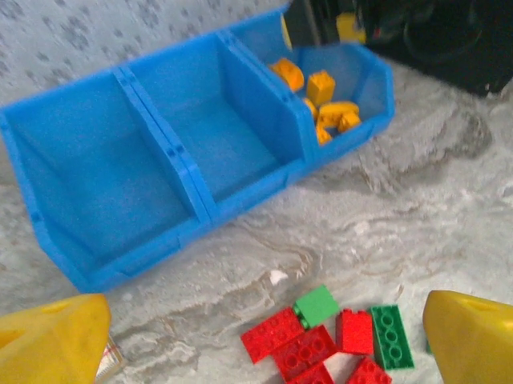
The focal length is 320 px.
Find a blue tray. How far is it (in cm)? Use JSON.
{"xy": [121, 268], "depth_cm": 32.8}
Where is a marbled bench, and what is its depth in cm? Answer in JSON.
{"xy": [417, 201], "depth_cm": 44.6}
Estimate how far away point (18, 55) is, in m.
0.448
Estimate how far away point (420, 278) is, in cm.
38.9
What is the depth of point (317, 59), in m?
0.522
